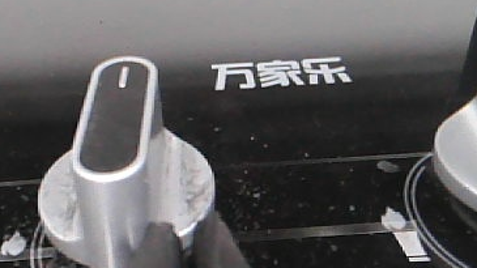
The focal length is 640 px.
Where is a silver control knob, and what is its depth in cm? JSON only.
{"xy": [127, 175], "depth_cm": 12.7}
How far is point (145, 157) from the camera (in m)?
0.131
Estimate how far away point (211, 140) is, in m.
0.191
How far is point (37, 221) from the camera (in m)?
0.168
